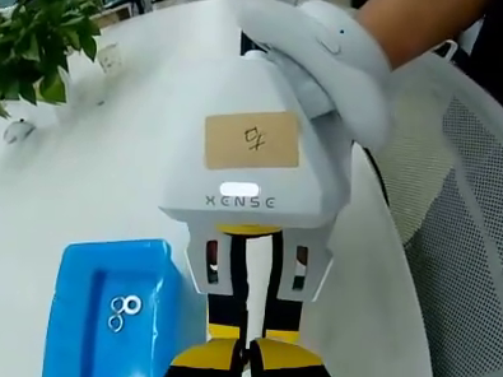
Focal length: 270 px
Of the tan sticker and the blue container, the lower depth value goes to the tan sticker.
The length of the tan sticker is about 25 millimeters.
